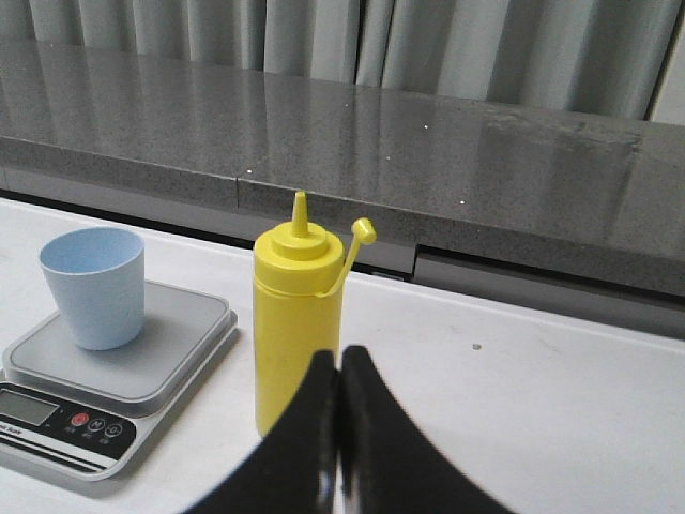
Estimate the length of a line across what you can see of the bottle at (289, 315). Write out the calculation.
True size ≈ 6.2 cm
Edge pixels: (254, 303), (338, 332)
Apparent size = √((338 − 254)² + (332 − 303)²) = 89 px
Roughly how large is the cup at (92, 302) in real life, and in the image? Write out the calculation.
True size ≈ 9.9 cm
Edge pixels: (92, 228), (92, 349)
Apparent size = 349 − 228 = 121 px
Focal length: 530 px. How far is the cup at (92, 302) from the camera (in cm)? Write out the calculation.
Distance from the camera = focal length × true size ÷ apparent size = 530 × 9.9 ÷ 121 = 43.4 cm
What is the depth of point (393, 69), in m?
1.136
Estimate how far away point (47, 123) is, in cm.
76.0
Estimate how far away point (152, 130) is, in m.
0.772
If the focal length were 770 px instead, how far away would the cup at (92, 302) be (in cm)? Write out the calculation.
Distance from the camera = focal length × true size ÷ apparent size = 770 × 9.9 ÷ 121 = 63.0 cm
